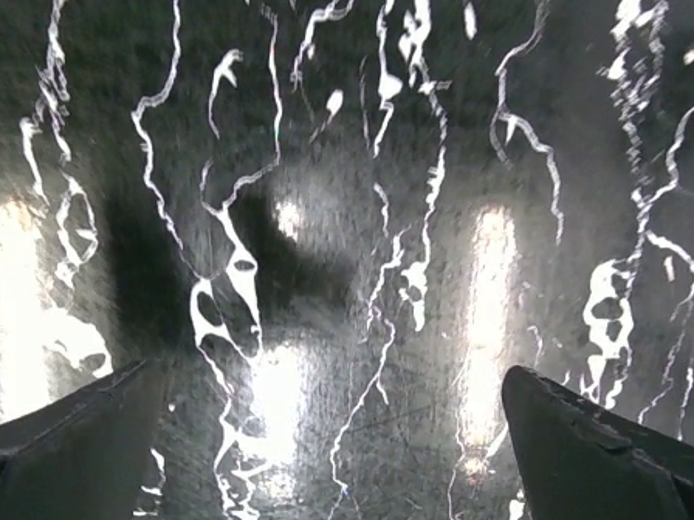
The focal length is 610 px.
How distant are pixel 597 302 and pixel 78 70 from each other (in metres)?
0.218

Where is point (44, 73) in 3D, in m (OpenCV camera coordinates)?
(-0.094, -0.058, 0.189)

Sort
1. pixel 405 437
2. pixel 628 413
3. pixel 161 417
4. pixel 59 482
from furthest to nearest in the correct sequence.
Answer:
pixel 628 413, pixel 405 437, pixel 161 417, pixel 59 482

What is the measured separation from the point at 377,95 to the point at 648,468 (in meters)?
0.166

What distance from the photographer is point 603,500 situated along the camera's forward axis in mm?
97

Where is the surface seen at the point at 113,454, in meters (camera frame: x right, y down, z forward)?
(-0.047, 0.039, 0.117)

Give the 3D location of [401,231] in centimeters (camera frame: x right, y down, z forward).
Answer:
(2.1, -1.0, 23.0)

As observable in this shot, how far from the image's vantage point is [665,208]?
264 mm

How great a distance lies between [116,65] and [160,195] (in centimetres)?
4.2

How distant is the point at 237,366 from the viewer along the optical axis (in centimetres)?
21.9

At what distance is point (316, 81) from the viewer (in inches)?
8.42

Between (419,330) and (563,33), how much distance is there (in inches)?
5.01

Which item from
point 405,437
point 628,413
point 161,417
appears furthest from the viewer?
point 628,413

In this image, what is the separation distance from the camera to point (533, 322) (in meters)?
0.252

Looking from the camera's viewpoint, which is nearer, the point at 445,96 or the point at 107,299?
the point at 107,299

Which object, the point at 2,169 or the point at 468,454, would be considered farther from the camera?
the point at 468,454

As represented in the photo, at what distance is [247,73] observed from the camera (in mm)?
207

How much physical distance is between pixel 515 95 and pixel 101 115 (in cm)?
14.9

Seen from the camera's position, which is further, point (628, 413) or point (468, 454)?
point (628, 413)

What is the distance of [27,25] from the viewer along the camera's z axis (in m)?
0.187

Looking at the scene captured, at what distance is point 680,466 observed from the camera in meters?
0.085

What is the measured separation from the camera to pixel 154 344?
0.209 m

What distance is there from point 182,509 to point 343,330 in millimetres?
91
